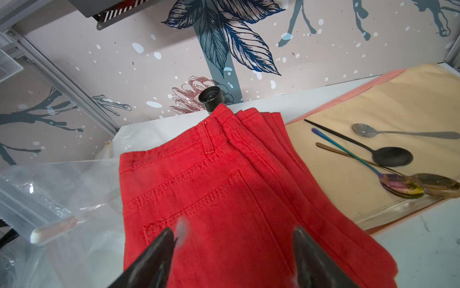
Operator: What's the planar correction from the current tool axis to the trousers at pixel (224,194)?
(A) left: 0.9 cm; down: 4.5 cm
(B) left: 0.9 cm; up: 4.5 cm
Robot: (A)
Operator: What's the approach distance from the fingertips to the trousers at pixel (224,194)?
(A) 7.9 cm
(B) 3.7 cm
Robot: (A)
